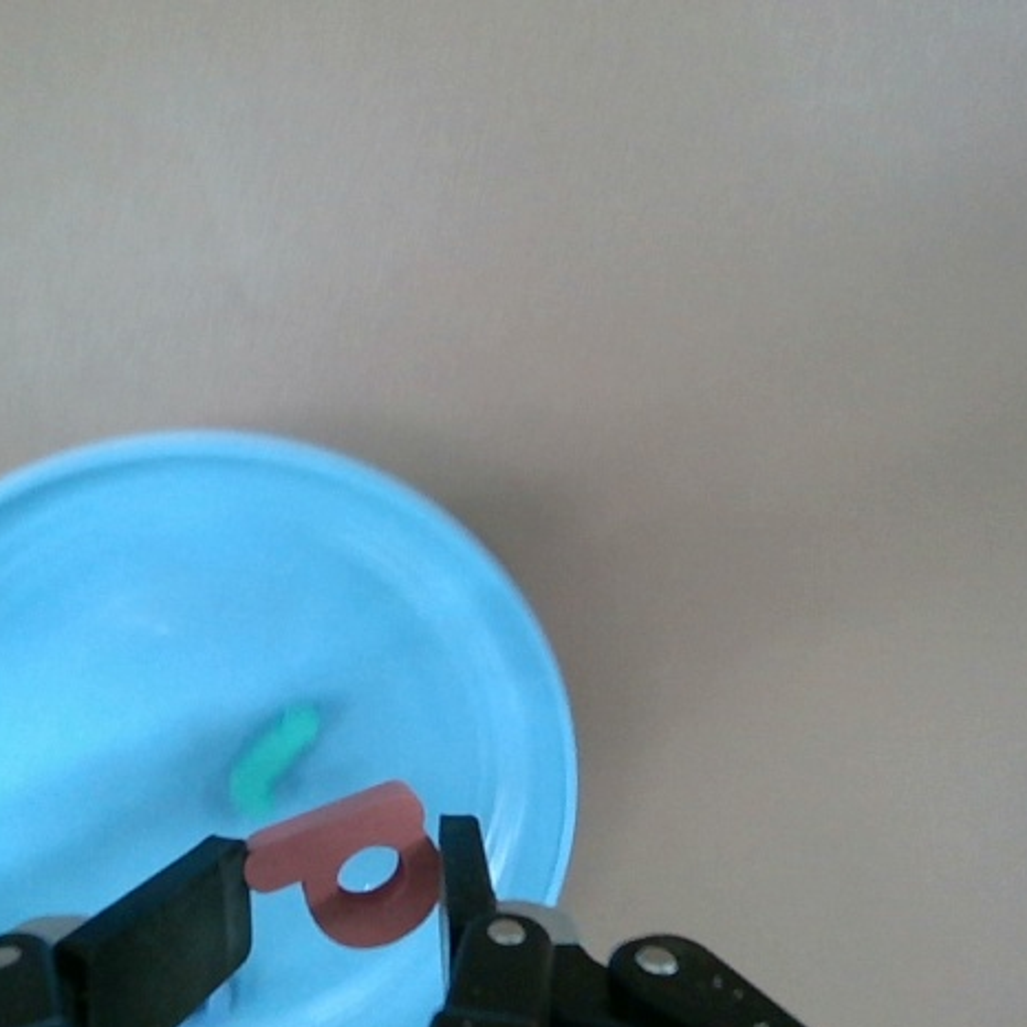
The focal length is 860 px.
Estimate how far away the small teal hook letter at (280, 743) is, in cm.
23.8
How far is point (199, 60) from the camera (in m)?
0.21
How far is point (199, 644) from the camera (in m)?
0.23
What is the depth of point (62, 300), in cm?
21.6
